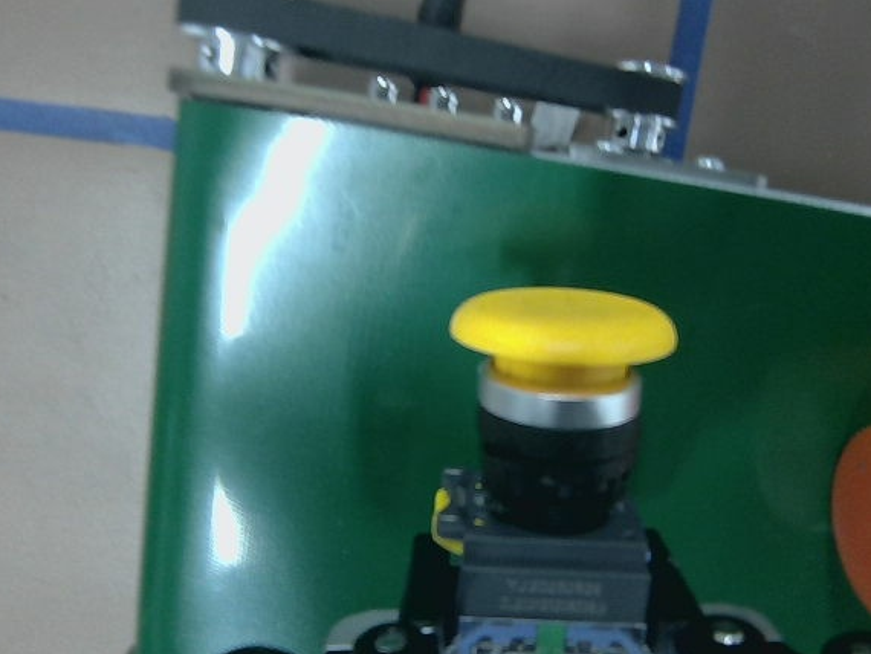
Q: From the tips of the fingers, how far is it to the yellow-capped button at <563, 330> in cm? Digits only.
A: 6.6
